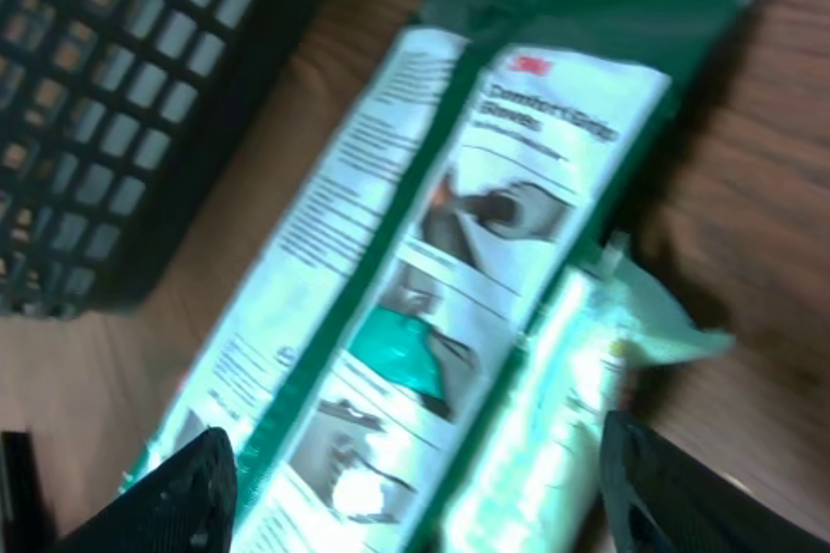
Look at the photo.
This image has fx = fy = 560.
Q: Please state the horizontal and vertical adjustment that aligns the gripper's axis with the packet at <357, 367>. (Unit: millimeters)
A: 17 mm left, 43 mm down.
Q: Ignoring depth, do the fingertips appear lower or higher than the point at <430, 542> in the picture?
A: Higher.
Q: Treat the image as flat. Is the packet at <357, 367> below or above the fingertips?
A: Above.
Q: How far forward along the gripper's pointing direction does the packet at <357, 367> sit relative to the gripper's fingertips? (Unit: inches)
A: Roughly 3.6 in.
